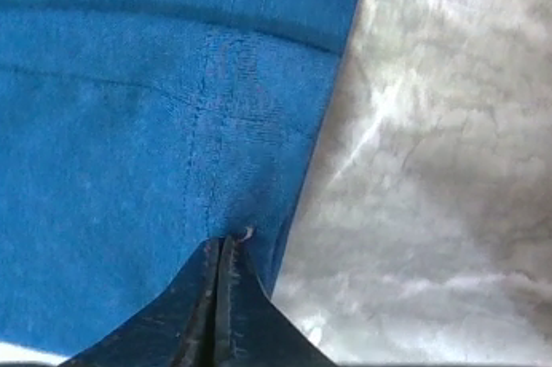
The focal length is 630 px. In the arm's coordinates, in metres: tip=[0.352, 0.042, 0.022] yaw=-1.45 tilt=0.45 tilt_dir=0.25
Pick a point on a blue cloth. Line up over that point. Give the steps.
Blue cloth: pixel (34, 34)
Where the gripper would land: (225, 238)
Error right in the picture ≈ -0.040 m
Error up in the picture ≈ 0.051 m
Picture right, in the arm's axes = (cos(yaw), sin(yaw)) = (cos(-1.45), sin(-1.45)) = (0.121, -0.993)
Picture up, in the arm's axes = (-sin(yaw), cos(yaw)) = (0.993, 0.121)
Move = error right * picture right + error up * picture up = -0.040 * (0.121, -0.993) + 0.051 * (0.993, 0.121) = (0.046, 0.046) m
Goal = tip + move = (0.352, 0.042) + (0.046, 0.046) = (0.398, 0.088) m
Length of the move = sqrt(0.046^2 + 0.046^2) = 0.065 m
Lined up before the move (within 0.02 m)? 0.065 >= 0.02, so no
